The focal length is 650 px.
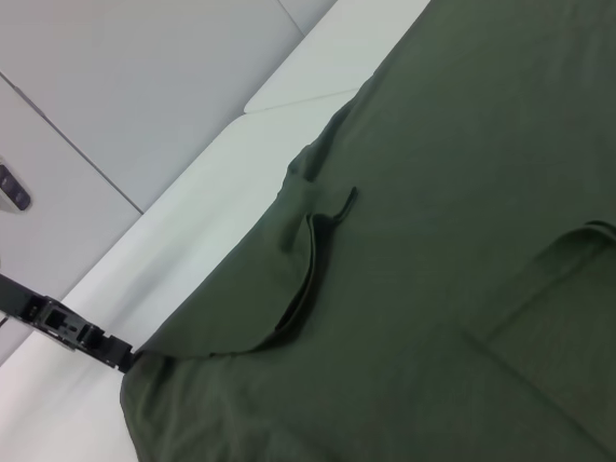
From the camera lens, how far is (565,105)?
0.442m

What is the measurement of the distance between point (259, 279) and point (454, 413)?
0.246m

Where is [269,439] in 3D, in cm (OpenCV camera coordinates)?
(-2.3, 12.1, 38.0)

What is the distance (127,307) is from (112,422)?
180mm

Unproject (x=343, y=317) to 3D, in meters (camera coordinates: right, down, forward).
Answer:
(0.023, 0.057, 0.429)

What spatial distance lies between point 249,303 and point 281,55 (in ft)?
2.025

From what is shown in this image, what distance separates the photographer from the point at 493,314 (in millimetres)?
345

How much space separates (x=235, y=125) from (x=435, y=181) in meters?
0.515

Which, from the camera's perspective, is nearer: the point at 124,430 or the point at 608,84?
the point at 608,84

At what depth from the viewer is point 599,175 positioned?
1.215 feet

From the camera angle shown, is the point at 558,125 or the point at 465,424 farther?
the point at 558,125

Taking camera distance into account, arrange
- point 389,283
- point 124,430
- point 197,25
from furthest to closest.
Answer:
point 197,25
point 124,430
point 389,283

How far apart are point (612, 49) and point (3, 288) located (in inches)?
19.75

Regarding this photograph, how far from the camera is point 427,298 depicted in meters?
0.387

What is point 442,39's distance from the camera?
0.665 metres

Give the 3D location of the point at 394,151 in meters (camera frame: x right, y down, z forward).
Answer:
(0.073, -0.067, 0.553)

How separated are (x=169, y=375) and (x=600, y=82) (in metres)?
0.377

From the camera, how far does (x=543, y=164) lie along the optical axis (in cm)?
41.1

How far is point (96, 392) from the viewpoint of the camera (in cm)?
60.2

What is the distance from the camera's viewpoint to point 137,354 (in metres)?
0.577

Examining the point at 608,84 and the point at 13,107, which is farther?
the point at 13,107

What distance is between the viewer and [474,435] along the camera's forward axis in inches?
11.78

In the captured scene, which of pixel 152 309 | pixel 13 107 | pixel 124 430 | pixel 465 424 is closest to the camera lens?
pixel 465 424
